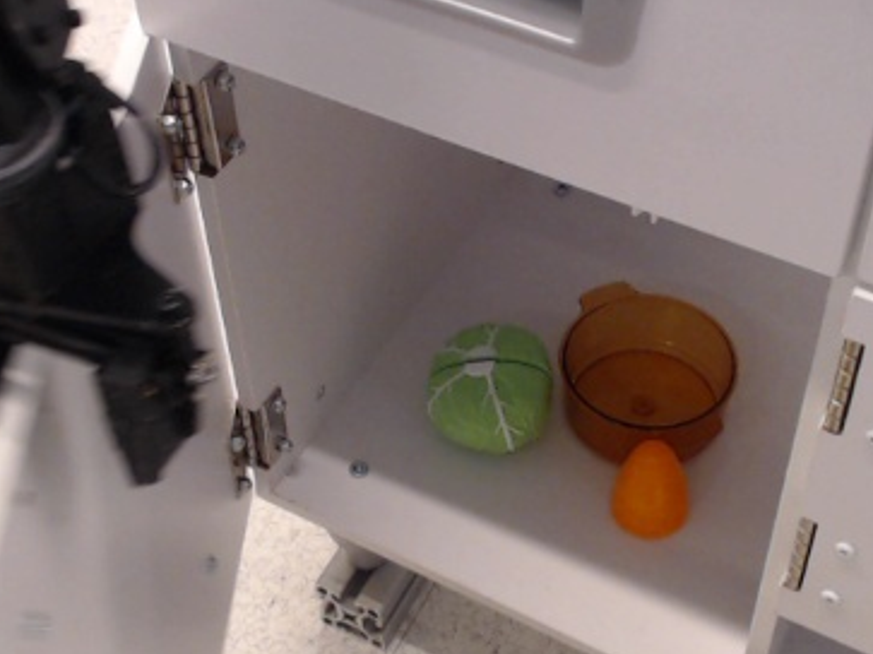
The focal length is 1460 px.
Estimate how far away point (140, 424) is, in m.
0.399
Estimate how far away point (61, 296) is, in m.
0.387
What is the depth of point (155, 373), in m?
0.394
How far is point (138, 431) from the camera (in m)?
0.403
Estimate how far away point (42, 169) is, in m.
0.371
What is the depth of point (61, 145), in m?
0.376
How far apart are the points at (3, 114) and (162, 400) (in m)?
0.093
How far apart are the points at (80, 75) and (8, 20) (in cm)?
5.1
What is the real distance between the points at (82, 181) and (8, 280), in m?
0.033
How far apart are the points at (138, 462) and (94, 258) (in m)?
0.062
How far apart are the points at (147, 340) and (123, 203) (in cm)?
4.3
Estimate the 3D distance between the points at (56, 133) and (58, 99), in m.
0.016
